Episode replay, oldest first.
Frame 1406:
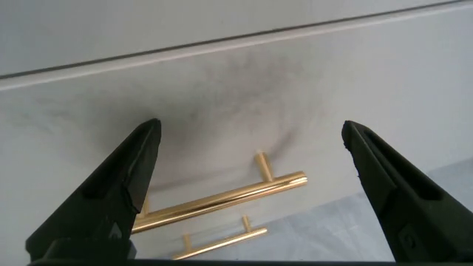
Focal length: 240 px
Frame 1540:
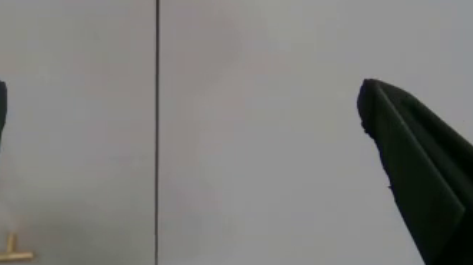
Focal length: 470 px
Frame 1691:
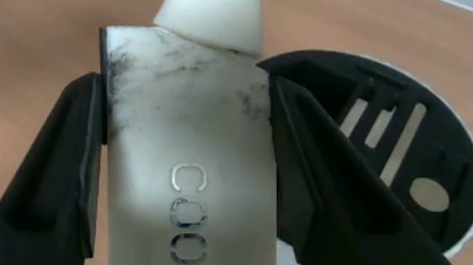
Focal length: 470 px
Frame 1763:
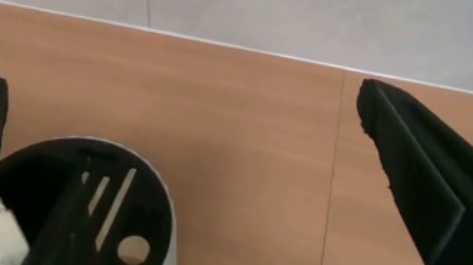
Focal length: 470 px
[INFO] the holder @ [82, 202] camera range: 0.30 metres.
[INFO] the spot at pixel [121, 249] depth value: 0.29 metres.
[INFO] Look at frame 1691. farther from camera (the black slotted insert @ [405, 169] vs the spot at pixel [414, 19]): The spot at pixel [414, 19].
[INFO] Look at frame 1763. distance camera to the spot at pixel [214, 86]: 0.71 metres.
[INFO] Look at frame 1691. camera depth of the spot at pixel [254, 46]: 0.13 metres.
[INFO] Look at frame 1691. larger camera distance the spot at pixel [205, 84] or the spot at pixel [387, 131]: The spot at pixel [387, 131].
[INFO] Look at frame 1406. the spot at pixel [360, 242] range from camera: 0.58 metres.
